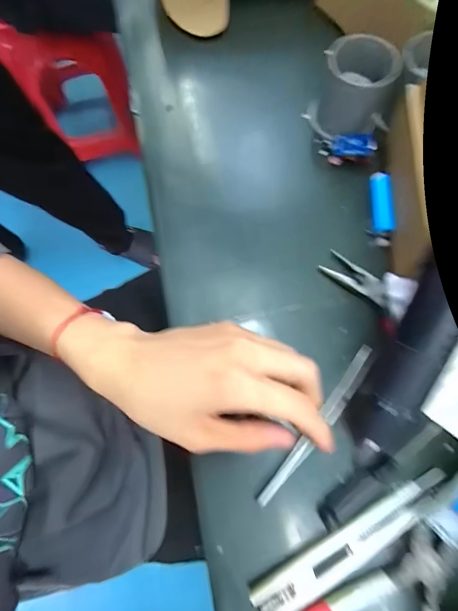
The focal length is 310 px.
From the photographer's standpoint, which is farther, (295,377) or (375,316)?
(375,316)

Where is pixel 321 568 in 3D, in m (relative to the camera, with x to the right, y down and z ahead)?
(0.056, 0.160, 0.187)

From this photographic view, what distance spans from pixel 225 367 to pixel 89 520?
0.866ft

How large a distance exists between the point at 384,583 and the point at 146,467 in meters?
0.244

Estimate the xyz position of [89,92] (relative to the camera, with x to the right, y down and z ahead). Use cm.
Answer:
(-51.4, -78.4, 112.9)

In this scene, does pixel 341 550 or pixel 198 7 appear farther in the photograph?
pixel 198 7

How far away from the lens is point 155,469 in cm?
34.8

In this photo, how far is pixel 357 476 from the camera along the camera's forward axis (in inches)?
8.18

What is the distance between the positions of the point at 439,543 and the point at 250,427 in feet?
0.450

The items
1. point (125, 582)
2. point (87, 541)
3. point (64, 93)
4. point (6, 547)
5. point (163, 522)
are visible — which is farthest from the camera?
point (64, 93)

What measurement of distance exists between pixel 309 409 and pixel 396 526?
10.5cm

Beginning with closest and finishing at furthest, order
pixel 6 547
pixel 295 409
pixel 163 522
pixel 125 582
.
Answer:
pixel 295 409 → pixel 6 547 → pixel 163 522 → pixel 125 582

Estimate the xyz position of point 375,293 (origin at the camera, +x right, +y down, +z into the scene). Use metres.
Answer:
(0.108, -0.009, 0.227)

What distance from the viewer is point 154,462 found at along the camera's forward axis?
349 millimetres

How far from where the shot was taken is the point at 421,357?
0.551 feet

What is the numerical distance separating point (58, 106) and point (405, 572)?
5.262 ft

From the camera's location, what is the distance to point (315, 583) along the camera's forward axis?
18.4cm

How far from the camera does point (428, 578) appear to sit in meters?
0.182

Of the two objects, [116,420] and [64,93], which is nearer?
[116,420]

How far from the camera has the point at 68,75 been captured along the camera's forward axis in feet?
3.483

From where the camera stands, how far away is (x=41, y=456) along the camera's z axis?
10.78 inches

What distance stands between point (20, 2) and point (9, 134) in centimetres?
41.8

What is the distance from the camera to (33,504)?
295 mm
